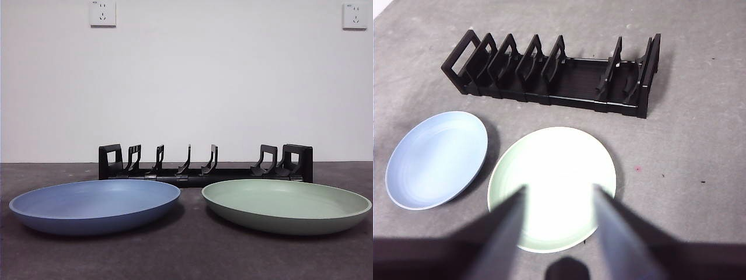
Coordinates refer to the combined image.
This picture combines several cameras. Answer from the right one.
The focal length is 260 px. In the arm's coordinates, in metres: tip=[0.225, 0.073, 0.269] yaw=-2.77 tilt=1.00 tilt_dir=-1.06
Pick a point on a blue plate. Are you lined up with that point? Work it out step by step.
Blue plate: pixel (434, 158)
Spot straight below the gripper: (603, 273)
Gap right in the picture: about -0.307 m
Gap up in the picture: about 0.204 m
Picture right, in the arm's axes = (cos(yaw), sin(yaw)) = (cos(-2.77), sin(-2.77)) = (-0.932, -0.363)
Picture up, in the arm's axes = (-sin(yaw), cos(yaw)) = (0.363, -0.932)
Move = gap right * picture right + gap up * picture up = -0.307 * (-0.932, -0.363) + 0.204 * (0.363, -0.932) = (0.360, -0.079) m
New position = tip + move = (0.225, 0.073) + (0.360, -0.079) = (0.585, -0.006) m
Distance to move = sqrt(0.360^2 + (-0.079)^2) = 0.369 m
Lined up (within 0.02 m)? 0.369 >= 0.02, so no
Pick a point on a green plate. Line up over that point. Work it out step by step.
Green plate: pixel (554, 183)
Spot straight below the gripper: (603, 273)
Gap right in the picture: about -0.069 m
Gap up in the picture: about 0.130 m
Picture right, in the arm's axes = (cos(yaw), sin(yaw)) = (cos(-2.77), sin(-2.77)) = (-0.932, -0.363)
Picture up, in the arm's axes = (-sin(yaw), cos(yaw)) = (0.363, -0.932)
Move = gap right * picture right + gap up * picture up = -0.069 * (-0.932, -0.363) + 0.130 * (0.363, -0.932) = (0.111, -0.096) m
New position = tip + move = (0.225, 0.073) + (0.111, -0.096) = (0.336, -0.023) m
Distance to move = sqrt(0.111^2 + (-0.096)^2) = 0.147 m
Lined up before moving (within 0.02 m)? 0.147 >= 0.02, so no
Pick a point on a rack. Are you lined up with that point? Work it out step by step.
Rack: pixel (554, 72)
Spot straight below the gripper: (603, 273)
Gap right in the picture: about -0.066 m
Gap up in the picture: about 0.350 m
Picture right, in the arm's axes = (cos(yaw), sin(yaw)) = (cos(-2.77), sin(-2.77)) = (-0.932, -0.363)
Picture up, in the arm's axes = (-sin(yaw), cos(yaw)) = (0.363, -0.932)
Move = gap right * picture right + gap up * picture up = -0.066 * (-0.932, -0.363) + 0.350 * (0.363, -0.932) = (0.189, -0.302) m
New position = tip + move = (0.225, 0.073) + (0.189, -0.302) = (0.414, -0.229) m
Distance to move = sqrt(0.189^2 + (-0.302)^2) = 0.356 m
Lined up (within 0.02 m)? 0.356 >= 0.02, so no
